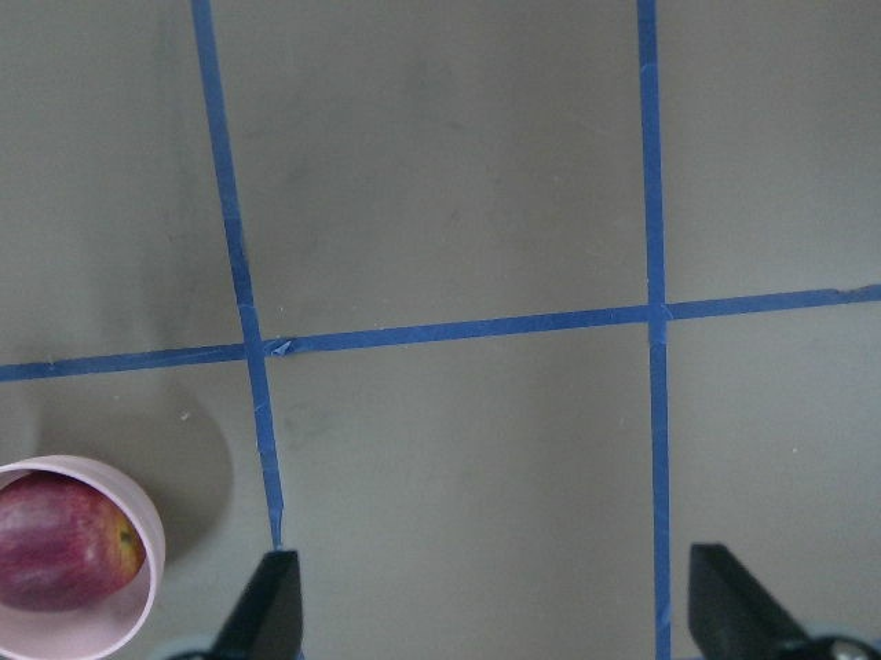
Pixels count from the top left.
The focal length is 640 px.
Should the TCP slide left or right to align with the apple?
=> left
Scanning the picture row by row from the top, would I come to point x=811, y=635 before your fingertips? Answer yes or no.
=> No
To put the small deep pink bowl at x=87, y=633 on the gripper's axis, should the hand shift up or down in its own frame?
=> down
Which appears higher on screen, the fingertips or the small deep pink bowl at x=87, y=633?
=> The fingertips
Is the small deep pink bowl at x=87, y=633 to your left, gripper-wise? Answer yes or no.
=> Yes
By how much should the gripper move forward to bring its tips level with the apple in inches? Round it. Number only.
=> 6
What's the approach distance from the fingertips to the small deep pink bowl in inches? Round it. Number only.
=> 7
